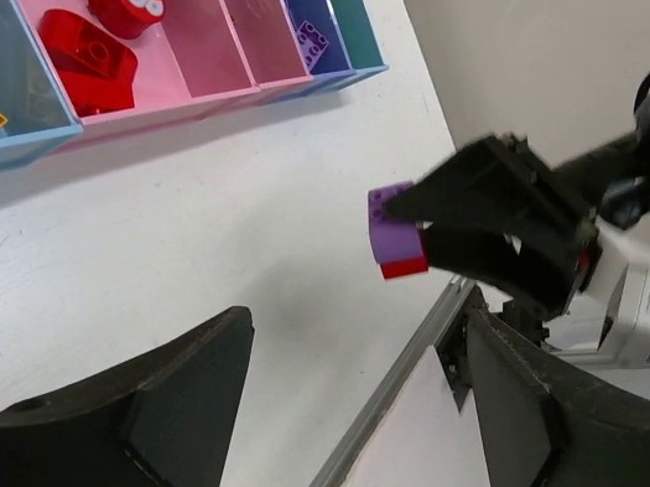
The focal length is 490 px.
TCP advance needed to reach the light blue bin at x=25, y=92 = 0.163 metres
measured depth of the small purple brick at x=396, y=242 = 0.313 metres
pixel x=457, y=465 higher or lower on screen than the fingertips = Lower
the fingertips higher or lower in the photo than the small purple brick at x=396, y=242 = Lower
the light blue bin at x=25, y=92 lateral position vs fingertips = 0.192 metres to the left
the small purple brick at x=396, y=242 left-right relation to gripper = Right
